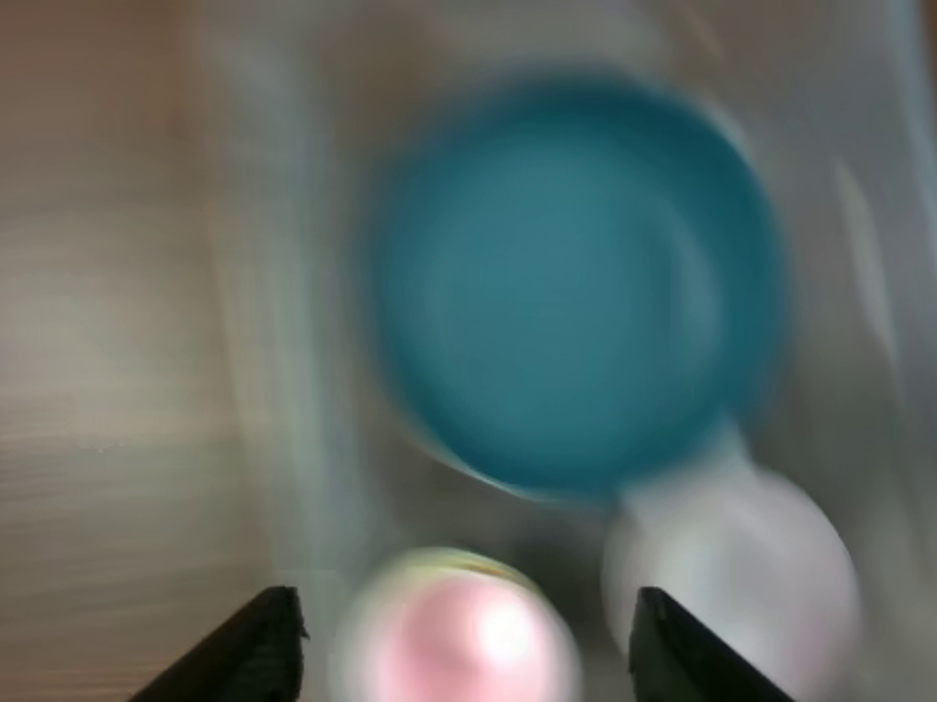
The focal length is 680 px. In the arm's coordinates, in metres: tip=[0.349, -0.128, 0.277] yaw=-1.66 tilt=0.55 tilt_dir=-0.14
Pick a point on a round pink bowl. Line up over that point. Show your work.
Round pink bowl: pixel (458, 652)
Going straight down, the gripper lands at: (456, 488)
Offset right in the image ≈ 0.001 m
Offset up in the image ≈ -0.053 m
Image right, in the arm's axes = (cos(yaw), sin(yaw)) = (cos(-1.66), sin(-1.66)) = (-0.089, -0.996)
Image up, in the arm's axes = (-sin(yaw), cos(yaw)) = (0.996, -0.089)
Move = offset right × image right + offset up × image up = 0.001 × (-0.089, -0.996) + (-0.053) × (0.996, -0.089) = (-0.053, 0.004) m
New position = tip + move = (0.349, -0.128) + (-0.053, 0.004) = (0.296, -0.124) m
Distance to move = √((-0.053)² + 0.004²) = 0.053 m
Lined up before moving (within 0.02 m)? 0.053 ≥ 0.02, so no
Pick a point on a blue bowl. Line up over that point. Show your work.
Blue bowl: pixel (579, 281)
Going straight down, the gripper lands at: (456, 488)
Offset right in the image ≈ 0.066 m
Offset up in the image ≈ 0.112 m
Image right, in the arm's axes = (cos(yaw), sin(yaw)) = (cos(-1.66), sin(-1.66)) = (-0.089, -0.996)
Image up, in the arm's axes = (-sin(yaw), cos(yaw)) = (0.996, -0.089)
Move = offset right × image right + offset up × image up = 0.066 × (-0.089, -0.996) + 0.112 × (0.996, -0.089) = (0.106, -0.076) m
New position = tip + move = (0.349, -0.128) + (0.106, -0.076) = (0.455, -0.204) m
Distance to move = √(0.106² + (-0.076)²) = 0.130 m
Lined up before moving (within 0.02 m)? 0.130 ≥ 0.02, so no
